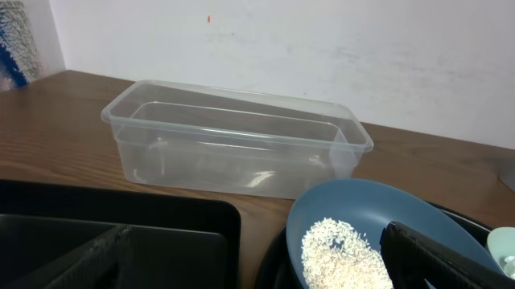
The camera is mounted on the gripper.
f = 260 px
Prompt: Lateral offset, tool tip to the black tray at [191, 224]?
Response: 7.4 centimeters left

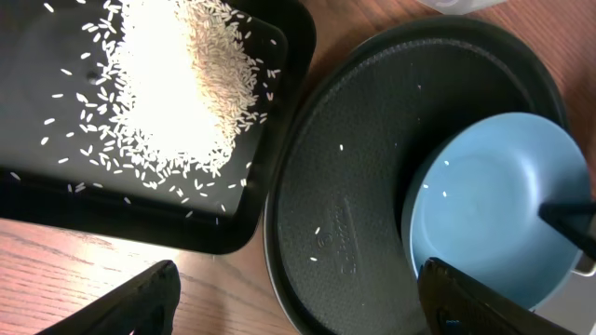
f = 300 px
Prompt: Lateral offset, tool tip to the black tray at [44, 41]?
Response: 16.8 centimeters left

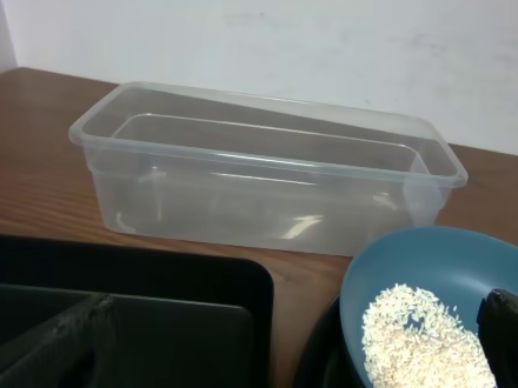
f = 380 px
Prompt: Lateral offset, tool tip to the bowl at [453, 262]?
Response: 13.0 centimeters right

